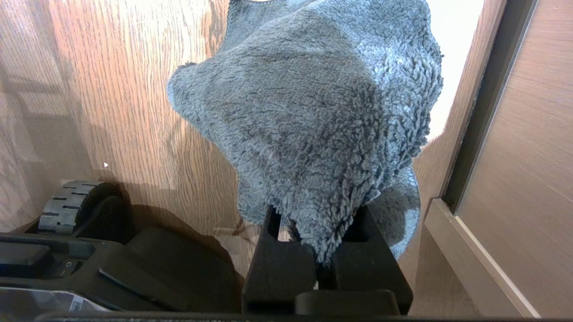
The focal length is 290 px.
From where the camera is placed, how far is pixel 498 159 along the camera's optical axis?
0.370m

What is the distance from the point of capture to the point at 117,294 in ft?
1.041

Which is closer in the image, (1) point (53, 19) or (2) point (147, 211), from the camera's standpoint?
(1) point (53, 19)

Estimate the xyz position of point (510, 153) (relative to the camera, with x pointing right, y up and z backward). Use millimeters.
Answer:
(282, 5, -349)

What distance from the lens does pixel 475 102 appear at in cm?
42.8

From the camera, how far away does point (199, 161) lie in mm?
498

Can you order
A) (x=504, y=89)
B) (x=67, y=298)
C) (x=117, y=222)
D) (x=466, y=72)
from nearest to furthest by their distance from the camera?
(x=67, y=298)
(x=504, y=89)
(x=466, y=72)
(x=117, y=222)

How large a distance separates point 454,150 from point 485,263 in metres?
0.190

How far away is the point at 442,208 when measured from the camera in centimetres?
48.3

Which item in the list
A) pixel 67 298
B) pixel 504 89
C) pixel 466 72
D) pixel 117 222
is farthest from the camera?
pixel 117 222

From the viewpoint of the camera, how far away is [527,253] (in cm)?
31.2

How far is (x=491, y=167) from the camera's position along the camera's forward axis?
383 millimetres

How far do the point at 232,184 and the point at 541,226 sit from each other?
429mm

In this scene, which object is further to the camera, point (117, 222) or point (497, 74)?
point (117, 222)

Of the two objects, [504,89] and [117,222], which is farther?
[117,222]

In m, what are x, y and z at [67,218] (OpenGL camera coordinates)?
(-0.309, -0.088, -0.406)

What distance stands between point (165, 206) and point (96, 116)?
19.4 centimetres

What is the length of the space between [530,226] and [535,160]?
7.4cm

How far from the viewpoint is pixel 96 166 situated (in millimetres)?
505

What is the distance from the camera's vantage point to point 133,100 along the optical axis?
45.4 centimetres

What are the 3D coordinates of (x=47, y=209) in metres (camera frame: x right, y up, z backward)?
(-0.340, -0.076, -0.411)

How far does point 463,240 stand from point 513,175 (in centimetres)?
12.1

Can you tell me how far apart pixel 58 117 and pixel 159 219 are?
240mm
